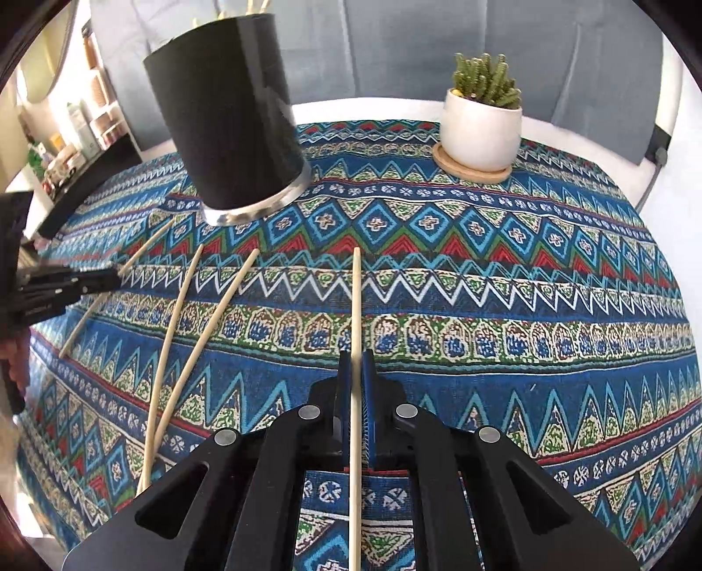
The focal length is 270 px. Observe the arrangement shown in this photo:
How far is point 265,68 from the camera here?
0.434ft

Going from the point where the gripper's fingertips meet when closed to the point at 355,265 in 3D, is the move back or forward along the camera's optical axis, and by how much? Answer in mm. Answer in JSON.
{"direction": "forward", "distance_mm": 40}

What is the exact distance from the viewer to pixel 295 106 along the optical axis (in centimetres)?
39.1

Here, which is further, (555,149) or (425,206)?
(555,149)

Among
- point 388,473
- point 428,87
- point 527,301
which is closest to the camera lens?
point 388,473

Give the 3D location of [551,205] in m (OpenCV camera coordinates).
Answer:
(0.187, -0.081, 0.191)

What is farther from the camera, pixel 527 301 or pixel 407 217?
pixel 407 217

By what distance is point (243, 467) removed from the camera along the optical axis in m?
0.062

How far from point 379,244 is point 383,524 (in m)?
0.164

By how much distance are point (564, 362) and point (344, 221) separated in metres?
0.178

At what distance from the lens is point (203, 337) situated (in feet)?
0.475

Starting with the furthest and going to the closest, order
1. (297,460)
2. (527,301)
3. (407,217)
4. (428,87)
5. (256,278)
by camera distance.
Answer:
(428,87) → (407,217) → (256,278) → (527,301) → (297,460)

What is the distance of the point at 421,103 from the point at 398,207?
0.295 metres

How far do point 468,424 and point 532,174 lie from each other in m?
0.262

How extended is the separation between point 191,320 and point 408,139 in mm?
279

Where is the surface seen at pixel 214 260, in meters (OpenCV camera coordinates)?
(-0.105, -0.025, 0.188)

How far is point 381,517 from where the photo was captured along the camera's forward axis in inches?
3.48

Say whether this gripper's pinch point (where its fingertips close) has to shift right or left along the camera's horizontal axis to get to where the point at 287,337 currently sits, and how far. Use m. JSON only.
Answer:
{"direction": "left", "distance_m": 0.037}

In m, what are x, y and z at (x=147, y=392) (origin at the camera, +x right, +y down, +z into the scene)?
(-0.131, 0.065, 0.129)

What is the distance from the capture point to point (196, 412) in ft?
0.402

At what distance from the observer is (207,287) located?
0.563 ft

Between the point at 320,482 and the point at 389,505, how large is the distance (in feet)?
0.109

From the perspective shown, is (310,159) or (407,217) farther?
(310,159)

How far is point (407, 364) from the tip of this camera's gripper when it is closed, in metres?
0.027

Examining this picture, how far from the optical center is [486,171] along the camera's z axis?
8.31 inches

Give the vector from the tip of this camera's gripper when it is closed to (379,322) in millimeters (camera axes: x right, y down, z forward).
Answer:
(14, -20, 16)

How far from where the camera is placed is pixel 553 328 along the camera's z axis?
130 mm
